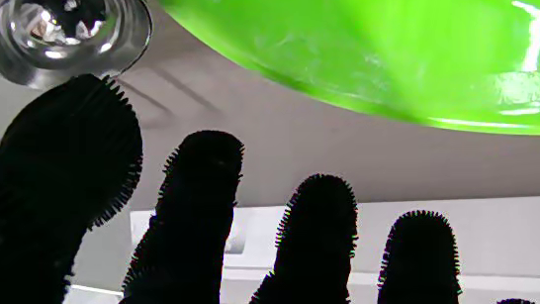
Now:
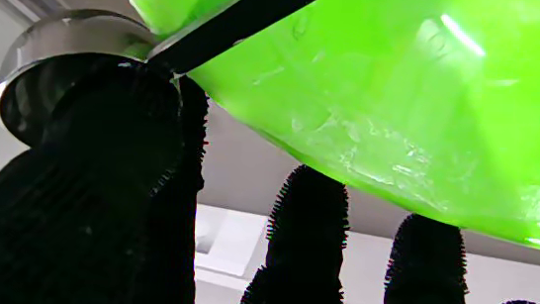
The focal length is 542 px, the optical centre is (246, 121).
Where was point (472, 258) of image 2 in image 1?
[497, 202]
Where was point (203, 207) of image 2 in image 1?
[238, 209]
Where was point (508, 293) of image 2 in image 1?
[539, 228]
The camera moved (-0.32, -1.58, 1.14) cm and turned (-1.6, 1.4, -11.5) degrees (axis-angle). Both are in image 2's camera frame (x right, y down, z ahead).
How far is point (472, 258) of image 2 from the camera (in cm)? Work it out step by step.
In image 1: (497, 202)
Lens distortion: small
Corrected for the turn = (497, 202) rotated by (1.6, -1.4, 11.5) degrees = (461, 232)
Disparity in y = 232 − 258 = -26 px
Pixels from centre = 232 − 121 = 111 px
Depth = (focal length × move down − pixels from centre × move ahead) / disparity = (542 × (-1.58) − 111 × 1.14) / (-26) = (-856.36 − 126.54) / (-26) = -982.9 / (-26) = 37.8 cm
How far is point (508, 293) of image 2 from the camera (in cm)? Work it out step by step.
In image 1: (539, 228)
Lens distortion: small
Corrected for the turn = (539, 228) rotated by (1.6, -1.4, 11.5) degrees = (495, 265)
Disparity in y = 265 − 293 = -28 px
Pixels from centre = 265 − 121 = 144 px
Depth = (focal length × move down − pixels from centre × move ahead) / disparity = (542 × (-1.58) − 144 × 1.14) / (-28) = (-856.36 − 164.16) / (-28) = -1020.52 / (-28) = 36.4 cm
